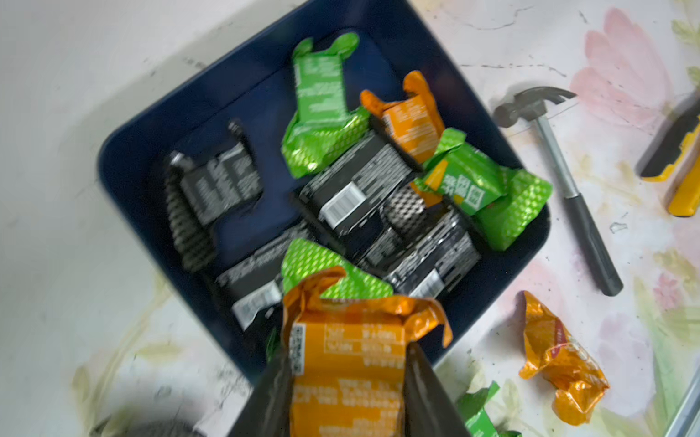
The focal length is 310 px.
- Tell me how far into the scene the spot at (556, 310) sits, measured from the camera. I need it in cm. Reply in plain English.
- In camera coordinates, the spot at (556, 310) has a depth of 25.3cm.
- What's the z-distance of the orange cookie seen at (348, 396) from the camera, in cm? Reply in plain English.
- The orange cookie seen at (348, 396) has a depth from the camera of 8.3cm.
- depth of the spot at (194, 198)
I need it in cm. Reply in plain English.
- The spot at (194, 198) is at a depth of 17.8cm.
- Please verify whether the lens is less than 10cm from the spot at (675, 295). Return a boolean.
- false
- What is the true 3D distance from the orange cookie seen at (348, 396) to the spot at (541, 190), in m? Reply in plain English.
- The distance of the orange cookie seen at (348, 396) from the spot at (541, 190) is about 0.153m.
